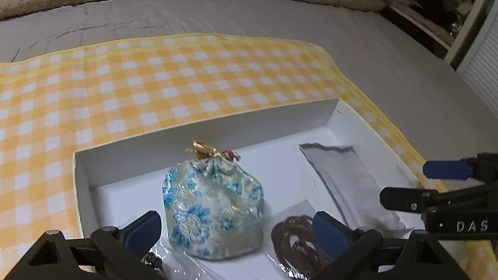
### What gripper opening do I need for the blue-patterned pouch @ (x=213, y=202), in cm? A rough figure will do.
8 centimeters

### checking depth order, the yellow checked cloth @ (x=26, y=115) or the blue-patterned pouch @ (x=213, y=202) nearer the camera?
the blue-patterned pouch

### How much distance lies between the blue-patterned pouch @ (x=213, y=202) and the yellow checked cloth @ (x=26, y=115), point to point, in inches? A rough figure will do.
10 inches

